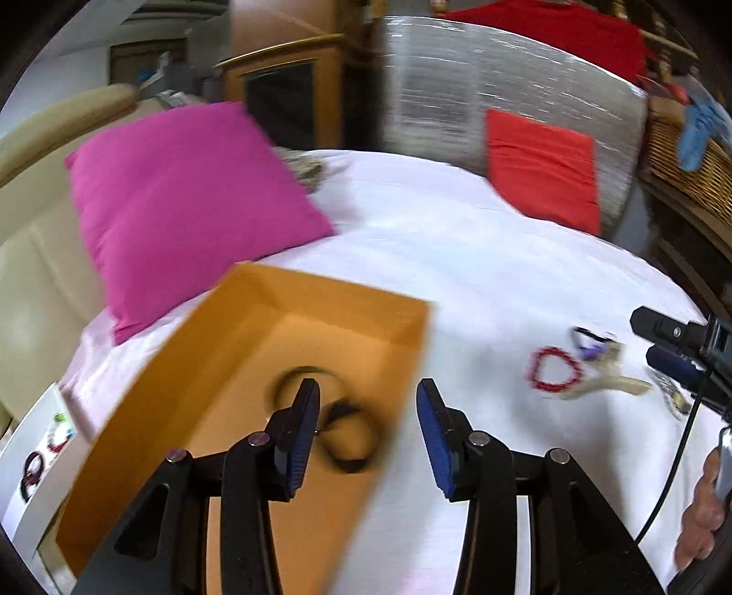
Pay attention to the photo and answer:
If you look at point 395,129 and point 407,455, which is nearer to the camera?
point 407,455

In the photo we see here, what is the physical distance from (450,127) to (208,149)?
0.824 metres

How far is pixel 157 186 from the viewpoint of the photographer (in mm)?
263

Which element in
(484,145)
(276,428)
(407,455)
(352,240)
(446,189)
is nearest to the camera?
(276,428)

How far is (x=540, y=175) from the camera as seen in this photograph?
2.087ft

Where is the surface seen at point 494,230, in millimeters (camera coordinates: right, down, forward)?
(237, -154, 463)

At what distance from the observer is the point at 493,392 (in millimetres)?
230

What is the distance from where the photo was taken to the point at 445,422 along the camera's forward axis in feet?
0.279

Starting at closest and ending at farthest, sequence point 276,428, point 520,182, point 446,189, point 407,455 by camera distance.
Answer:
point 276,428
point 407,455
point 446,189
point 520,182

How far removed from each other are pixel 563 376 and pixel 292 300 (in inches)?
11.75

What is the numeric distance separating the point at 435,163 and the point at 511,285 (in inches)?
16.18

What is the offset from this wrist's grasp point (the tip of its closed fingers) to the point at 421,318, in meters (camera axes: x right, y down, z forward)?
(0.045, -0.031, 0.090)

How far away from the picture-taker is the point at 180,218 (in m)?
0.286

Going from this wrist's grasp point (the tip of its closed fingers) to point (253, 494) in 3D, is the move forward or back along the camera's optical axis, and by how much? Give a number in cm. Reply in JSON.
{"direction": "back", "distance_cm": 7.7}

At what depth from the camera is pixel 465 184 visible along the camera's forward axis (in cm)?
53.2

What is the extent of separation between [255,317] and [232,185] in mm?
205

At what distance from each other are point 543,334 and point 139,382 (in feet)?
1.342

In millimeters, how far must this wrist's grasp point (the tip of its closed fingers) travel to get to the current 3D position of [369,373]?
110

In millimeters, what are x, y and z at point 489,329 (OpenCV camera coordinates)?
(136, 17, 286)

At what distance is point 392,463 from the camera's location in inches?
7.27

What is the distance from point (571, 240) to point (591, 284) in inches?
7.48

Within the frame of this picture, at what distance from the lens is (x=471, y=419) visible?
0.209m

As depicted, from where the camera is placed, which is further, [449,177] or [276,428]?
[449,177]

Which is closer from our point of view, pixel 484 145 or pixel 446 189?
pixel 446 189

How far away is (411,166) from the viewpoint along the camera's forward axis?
56.6 cm

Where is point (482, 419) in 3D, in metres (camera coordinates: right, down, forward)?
(0.098, 0.088, 0.209)

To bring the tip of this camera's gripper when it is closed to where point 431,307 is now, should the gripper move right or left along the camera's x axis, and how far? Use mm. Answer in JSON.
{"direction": "right", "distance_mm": 50}
